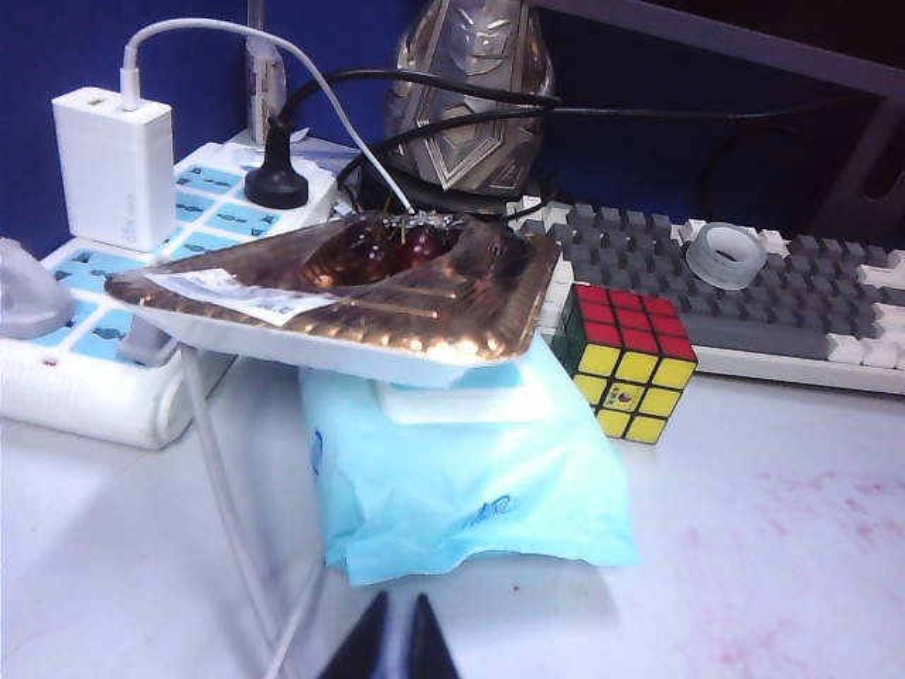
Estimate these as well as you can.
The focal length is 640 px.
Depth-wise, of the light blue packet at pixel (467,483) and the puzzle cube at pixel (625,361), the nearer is the light blue packet.
